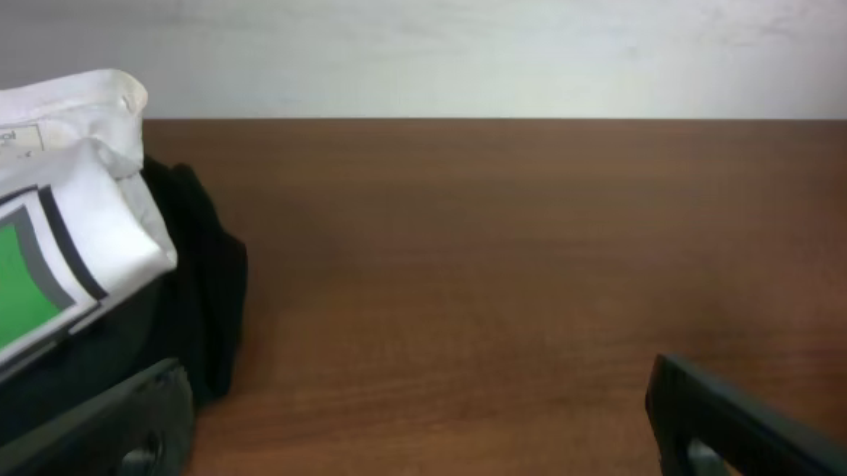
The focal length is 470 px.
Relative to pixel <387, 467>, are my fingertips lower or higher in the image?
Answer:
higher
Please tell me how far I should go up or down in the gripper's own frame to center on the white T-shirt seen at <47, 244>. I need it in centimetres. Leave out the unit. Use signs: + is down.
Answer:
2.8
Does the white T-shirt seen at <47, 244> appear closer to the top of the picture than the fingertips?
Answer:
yes
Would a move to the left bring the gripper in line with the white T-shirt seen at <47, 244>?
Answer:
yes
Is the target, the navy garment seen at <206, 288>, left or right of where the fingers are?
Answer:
left
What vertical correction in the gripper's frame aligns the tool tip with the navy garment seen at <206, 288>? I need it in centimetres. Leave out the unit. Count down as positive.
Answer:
11.2
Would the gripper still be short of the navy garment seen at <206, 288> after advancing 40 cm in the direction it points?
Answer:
no
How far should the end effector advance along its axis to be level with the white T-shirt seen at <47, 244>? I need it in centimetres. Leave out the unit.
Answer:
10.5
